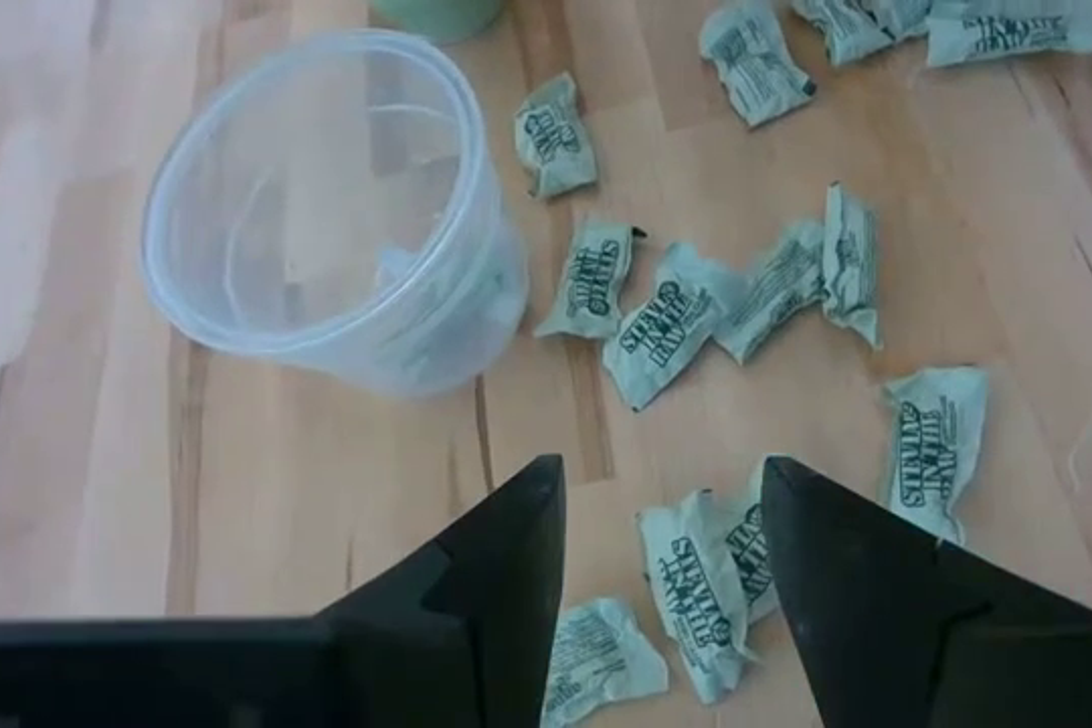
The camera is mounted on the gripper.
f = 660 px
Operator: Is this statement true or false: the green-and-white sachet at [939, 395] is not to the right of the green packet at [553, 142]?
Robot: false
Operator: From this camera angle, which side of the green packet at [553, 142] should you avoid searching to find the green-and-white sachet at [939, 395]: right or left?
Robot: left
